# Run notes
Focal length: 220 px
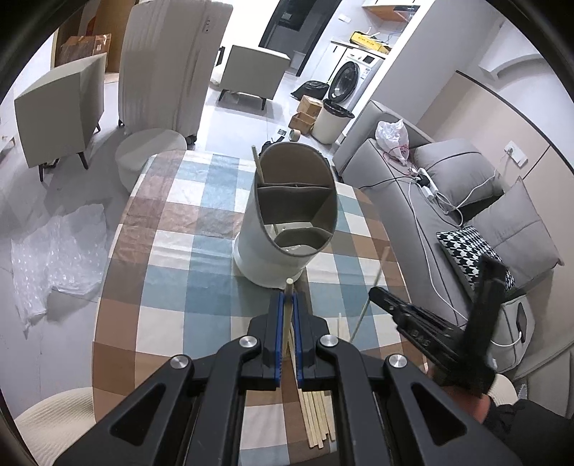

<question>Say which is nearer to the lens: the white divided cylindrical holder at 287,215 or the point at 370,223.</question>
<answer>The white divided cylindrical holder at 287,215.</answer>
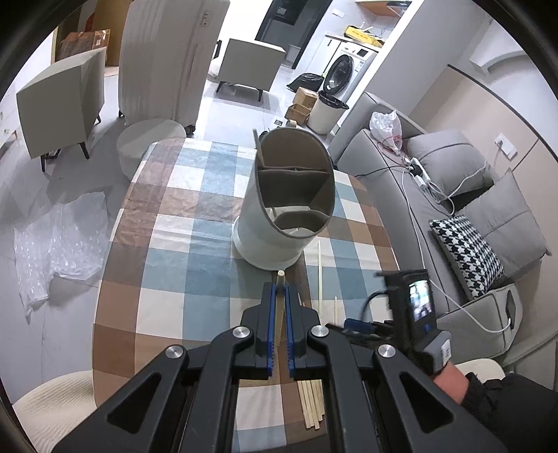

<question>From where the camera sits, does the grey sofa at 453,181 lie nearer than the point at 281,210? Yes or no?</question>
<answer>No.</answer>
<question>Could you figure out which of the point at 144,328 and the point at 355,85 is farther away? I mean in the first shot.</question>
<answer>The point at 355,85.</answer>
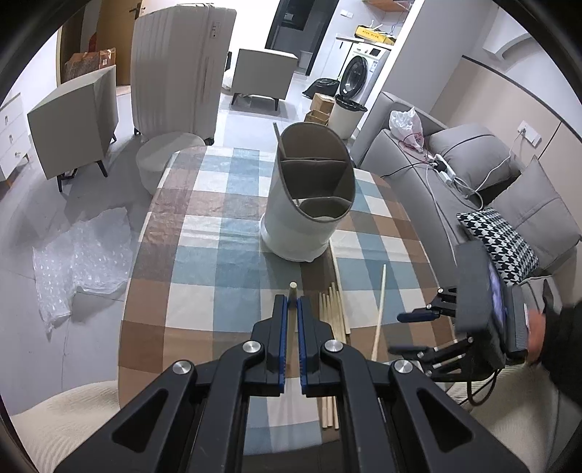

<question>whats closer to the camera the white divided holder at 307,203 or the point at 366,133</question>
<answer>The white divided holder at 307,203.</answer>
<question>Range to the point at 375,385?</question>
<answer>61 millimeters.</answer>
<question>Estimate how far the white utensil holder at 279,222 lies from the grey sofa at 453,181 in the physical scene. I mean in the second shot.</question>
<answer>1050 millimeters.</answer>
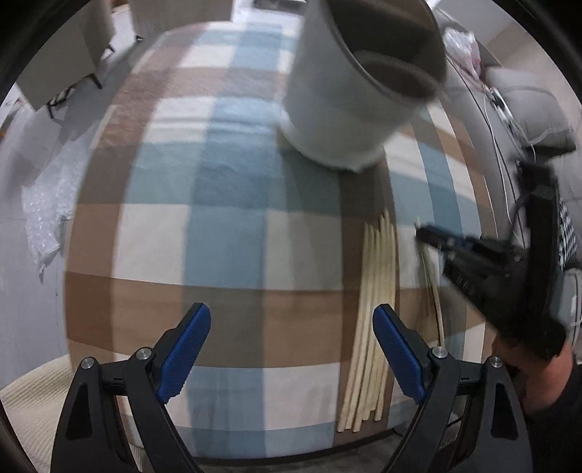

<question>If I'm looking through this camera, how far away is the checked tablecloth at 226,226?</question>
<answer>170 millimeters.</answer>
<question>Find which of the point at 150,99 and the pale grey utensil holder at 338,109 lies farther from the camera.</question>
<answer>The point at 150,99.</answer>
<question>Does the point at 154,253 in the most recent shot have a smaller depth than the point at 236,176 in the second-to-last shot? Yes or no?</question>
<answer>Yes.</answer>
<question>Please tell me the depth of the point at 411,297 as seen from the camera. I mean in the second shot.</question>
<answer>187 millimeters.</answer>
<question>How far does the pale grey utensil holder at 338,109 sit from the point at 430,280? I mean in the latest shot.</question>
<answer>194 millimeters.</answer>
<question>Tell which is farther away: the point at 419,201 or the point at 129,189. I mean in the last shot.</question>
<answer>The point at 419,201.</answer>
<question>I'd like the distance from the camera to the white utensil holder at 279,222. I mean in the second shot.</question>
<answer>253 millimeters.</answer>
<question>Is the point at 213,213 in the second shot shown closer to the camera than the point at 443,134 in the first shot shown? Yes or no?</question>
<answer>Yes.</answer>
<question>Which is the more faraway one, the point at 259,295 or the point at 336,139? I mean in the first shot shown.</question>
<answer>The point at 336,139.</answer>
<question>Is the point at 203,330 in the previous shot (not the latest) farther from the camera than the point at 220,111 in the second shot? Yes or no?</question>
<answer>No.</answer>
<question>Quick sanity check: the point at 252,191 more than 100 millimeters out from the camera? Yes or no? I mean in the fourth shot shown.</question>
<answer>Yes.</answer>
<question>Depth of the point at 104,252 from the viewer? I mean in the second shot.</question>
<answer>518 millimeters.</answer>
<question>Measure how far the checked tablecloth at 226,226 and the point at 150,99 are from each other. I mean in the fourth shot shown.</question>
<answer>179 millimeters.</answer>
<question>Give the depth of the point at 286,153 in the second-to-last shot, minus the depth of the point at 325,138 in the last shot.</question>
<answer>104 millimeters.</answer>
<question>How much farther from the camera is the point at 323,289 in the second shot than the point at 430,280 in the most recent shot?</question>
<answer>143 millimeters.</answer>
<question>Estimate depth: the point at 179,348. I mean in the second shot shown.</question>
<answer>65 millimeters.</answer>
